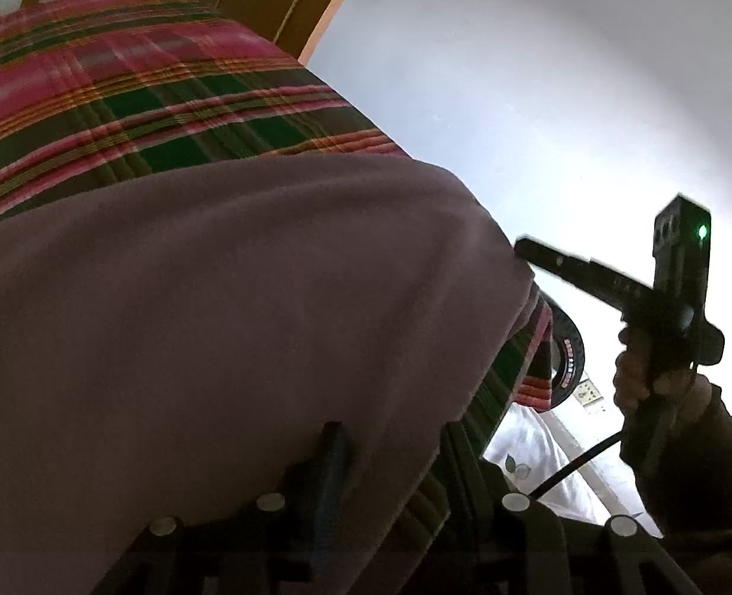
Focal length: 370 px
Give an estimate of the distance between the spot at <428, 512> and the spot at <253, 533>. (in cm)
About 6.9 centimetres

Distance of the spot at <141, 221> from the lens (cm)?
About 11.6 centimetres

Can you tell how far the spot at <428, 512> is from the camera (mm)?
About 109 millimetres

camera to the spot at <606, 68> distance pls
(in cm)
About 68.1 centimetres

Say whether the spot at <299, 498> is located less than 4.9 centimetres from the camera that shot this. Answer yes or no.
No

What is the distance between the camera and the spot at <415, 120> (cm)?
About 109.1 centimetres

